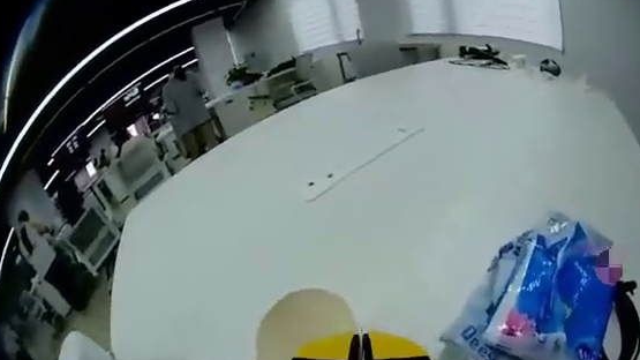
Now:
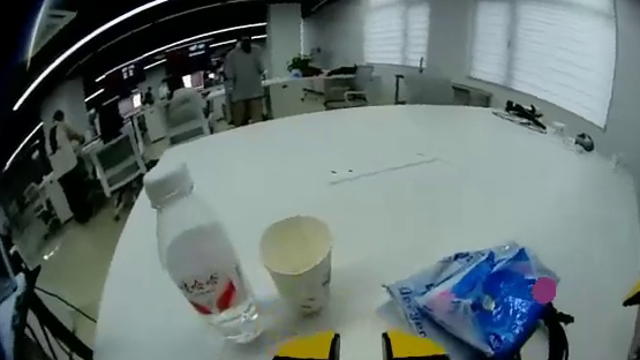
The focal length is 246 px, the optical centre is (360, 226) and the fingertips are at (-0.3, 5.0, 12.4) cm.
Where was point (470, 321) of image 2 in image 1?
[555, 344]
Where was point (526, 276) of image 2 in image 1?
[585, 254]
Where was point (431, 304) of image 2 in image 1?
[507, 339]
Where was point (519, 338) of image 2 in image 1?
[602, 337]
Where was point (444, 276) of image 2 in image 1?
[500, 287]
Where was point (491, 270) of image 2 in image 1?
[556, 265]
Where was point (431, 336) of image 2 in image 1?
out of view
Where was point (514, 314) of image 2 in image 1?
[591, 310]
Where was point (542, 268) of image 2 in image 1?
[601, 239]
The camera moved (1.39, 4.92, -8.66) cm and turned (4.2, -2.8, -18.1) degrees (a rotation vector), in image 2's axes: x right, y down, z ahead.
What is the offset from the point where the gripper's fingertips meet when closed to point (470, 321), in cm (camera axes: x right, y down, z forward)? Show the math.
Match in image 1: (555, 344)
Lens distortion: too large to triangulate
Estimated depth: about 17.9 cm
Right of the camera: about 9.1 cm
Down from the camera: about 7.9 cm
Offset = (right, down, depth) - fingertips = (9.1, 7.9, 17.9) - (-0.3, 5.0, 12.4) = (9.4, 2.9, 5.5) cm
Would the fingertips close on that exact spot? no
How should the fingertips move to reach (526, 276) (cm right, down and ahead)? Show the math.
Match in image 1: (585, 254)
Lens distortion: too large to triangulate
Estimated depth: about 22.5 cm
Right of the camera: about 18.5 cm
Down from the camera: about 5.6 cm
Offset = (right, down, depth) - fingertips = (18.5, 5.6, 22.5) - (-0.3, 5.0, 12.4) = (18.8, 0.6, 10.1) cm
Would the fingertips close on that exact spot? no
